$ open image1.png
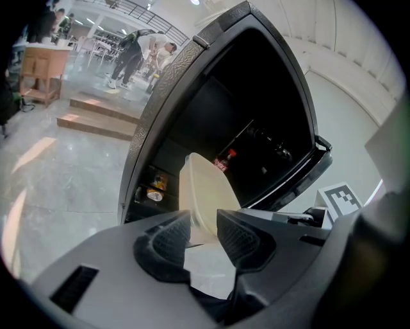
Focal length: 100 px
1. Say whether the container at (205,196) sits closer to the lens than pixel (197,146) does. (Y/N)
Y
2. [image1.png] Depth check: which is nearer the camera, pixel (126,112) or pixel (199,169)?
pixel (199,169)
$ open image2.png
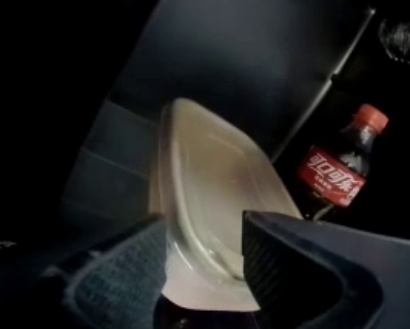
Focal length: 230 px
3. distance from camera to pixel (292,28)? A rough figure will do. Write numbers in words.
twenty-eight centimetres
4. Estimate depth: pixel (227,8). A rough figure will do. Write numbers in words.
twenty-six centimetres
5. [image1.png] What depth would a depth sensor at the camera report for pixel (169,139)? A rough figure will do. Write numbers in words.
forty-six centimetres
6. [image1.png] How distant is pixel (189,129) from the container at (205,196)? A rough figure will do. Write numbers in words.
thirty-eight centimetres
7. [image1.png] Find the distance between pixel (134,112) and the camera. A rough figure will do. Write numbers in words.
one hundred twenty-six centimetres
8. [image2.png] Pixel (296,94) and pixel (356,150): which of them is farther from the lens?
pixel (296,94)
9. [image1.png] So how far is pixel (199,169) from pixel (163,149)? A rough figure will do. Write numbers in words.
thirty-eight centimetres
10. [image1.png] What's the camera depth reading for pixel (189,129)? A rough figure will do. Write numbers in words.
forty-five centimetres
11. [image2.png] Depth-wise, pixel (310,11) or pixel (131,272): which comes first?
pixel (131,272)
